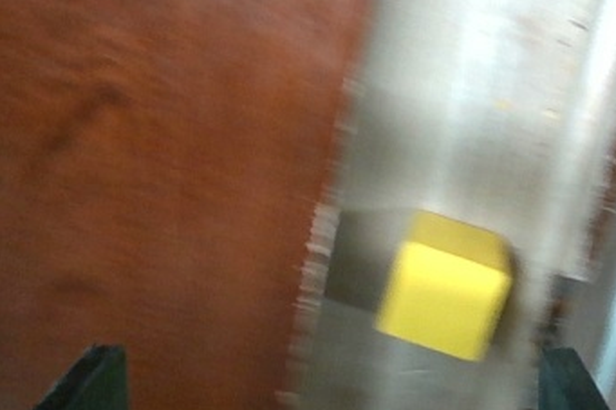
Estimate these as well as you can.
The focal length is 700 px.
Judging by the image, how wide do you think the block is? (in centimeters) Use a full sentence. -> Side to side, the width of the block is about 5.4cm.
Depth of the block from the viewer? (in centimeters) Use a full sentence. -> From where the picture was taken, the block is about 32.4cm away.
